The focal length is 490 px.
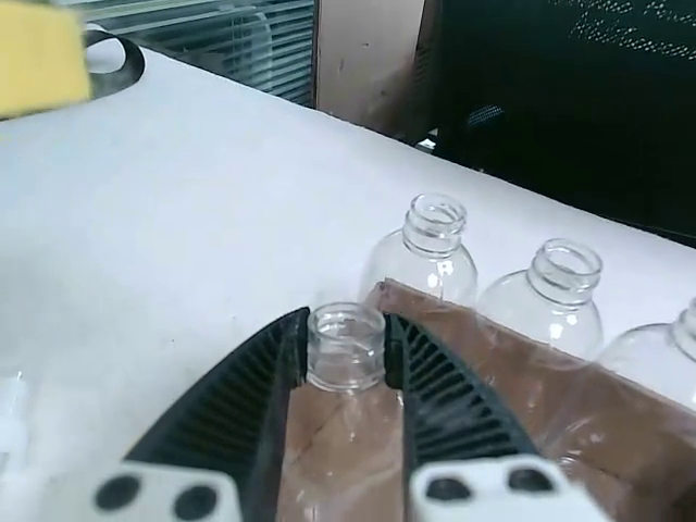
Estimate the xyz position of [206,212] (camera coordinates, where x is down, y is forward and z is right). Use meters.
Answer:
(-0.034, 0.346, -0.107)

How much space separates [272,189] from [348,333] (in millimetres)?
261

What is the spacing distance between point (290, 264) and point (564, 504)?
25.5 cm

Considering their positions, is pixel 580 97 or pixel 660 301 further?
pixel 580 97

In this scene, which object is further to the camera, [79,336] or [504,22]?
[504,22]

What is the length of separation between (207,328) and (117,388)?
5.2cm

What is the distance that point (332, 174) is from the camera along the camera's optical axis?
1.357 feet

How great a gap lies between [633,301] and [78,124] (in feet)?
1.494

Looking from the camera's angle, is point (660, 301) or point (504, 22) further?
point (504, 22)

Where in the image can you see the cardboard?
(338,436)

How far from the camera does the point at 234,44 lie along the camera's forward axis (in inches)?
39.20

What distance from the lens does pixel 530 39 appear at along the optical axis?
1.485ft

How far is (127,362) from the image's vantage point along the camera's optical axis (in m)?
0.239

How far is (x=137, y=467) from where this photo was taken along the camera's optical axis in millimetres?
77

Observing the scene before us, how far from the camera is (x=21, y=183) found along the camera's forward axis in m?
0.342

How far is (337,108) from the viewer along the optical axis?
1.154 m

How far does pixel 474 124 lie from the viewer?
56.6 cm

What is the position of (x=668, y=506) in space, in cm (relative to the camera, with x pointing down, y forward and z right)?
(9.7, 19.3, 12.3)
